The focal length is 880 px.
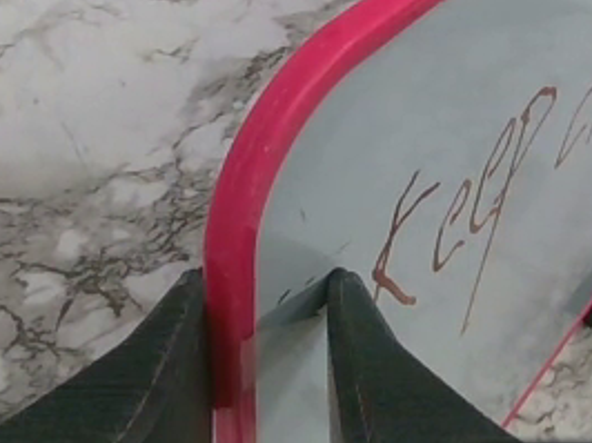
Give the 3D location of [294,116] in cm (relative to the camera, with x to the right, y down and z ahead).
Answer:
(0.0, -1.3, 11.1)

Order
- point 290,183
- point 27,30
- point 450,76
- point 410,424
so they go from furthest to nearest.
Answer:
point 27,30 → point 450,76 → point 290,183 → point 410,424

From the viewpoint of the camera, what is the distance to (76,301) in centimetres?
37.8

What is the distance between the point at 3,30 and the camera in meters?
0.416

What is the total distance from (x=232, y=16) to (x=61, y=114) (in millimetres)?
117

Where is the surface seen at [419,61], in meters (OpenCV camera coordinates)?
(0.019, -0.025, 0.135)

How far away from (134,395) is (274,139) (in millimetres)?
37

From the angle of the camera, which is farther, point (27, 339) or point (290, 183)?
point (27, 339)

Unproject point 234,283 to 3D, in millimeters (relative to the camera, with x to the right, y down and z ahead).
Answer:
(-8, 8, 121)

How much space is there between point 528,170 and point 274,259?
0.393ft

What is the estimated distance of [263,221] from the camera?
11.8 cm

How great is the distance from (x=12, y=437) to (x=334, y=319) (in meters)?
0.057

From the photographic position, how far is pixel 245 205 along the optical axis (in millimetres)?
113

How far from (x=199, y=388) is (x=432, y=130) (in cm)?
6.2

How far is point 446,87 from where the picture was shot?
5.89 inches

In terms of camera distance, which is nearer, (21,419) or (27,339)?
(21,419)

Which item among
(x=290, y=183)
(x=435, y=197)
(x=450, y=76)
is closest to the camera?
(x=290, y=183)

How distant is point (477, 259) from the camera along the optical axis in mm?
227

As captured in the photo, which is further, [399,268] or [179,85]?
[179,85]

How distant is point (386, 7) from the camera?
4.70 inches

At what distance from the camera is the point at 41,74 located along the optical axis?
414mm

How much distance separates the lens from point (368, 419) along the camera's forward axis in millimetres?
86
